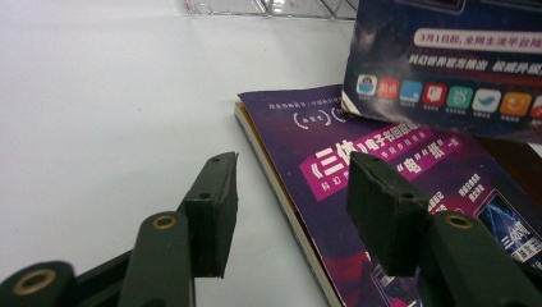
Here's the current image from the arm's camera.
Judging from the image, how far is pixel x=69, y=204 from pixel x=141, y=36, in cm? About 13.9 cm.
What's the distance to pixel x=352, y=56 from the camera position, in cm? About 19.9 cm.
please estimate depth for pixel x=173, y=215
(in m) About 0.072 m.
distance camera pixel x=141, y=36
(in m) About 0.211 m.
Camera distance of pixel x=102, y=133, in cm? About 15.7 cm.
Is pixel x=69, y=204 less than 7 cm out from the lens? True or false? False.
